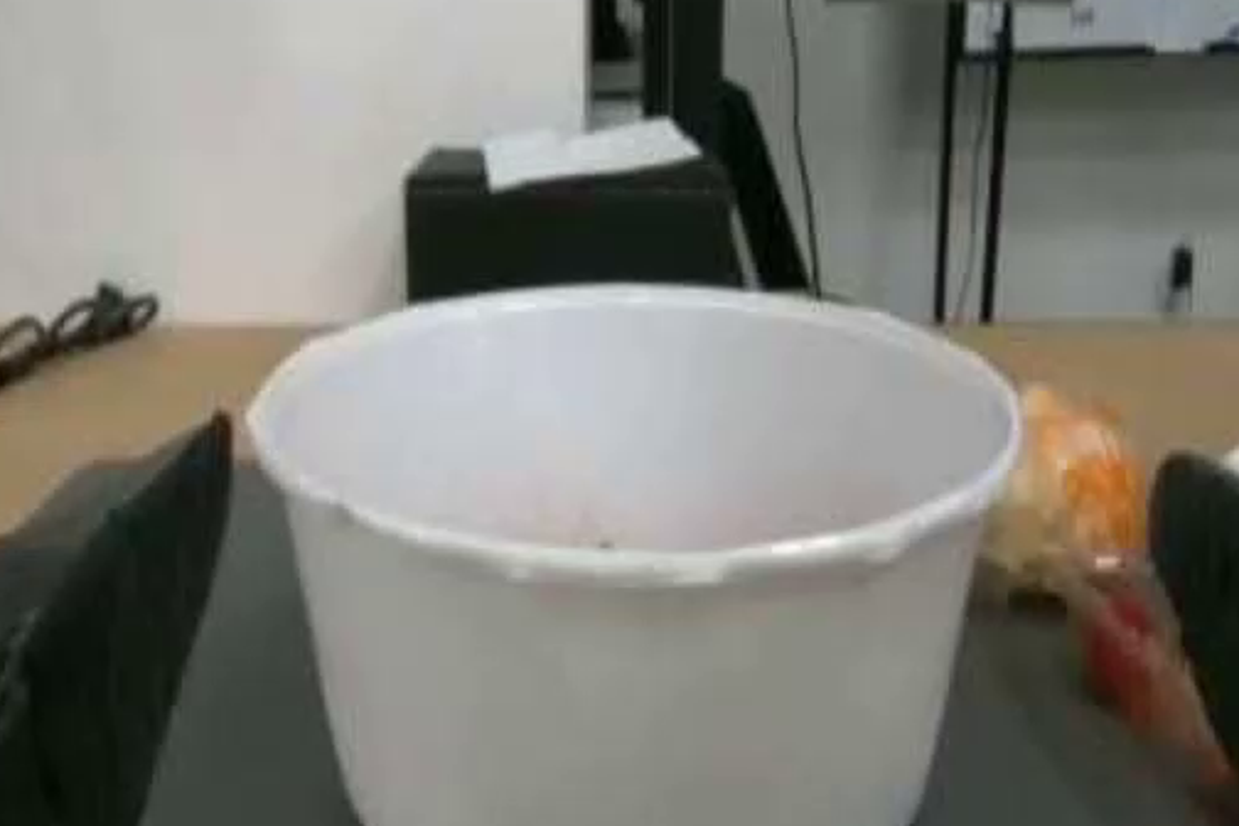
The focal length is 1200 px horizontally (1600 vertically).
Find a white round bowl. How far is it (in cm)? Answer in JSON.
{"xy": [559, 714], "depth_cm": 28.1}
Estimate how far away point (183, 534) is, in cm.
11.8
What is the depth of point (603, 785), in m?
0.288
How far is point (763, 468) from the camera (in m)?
0.444
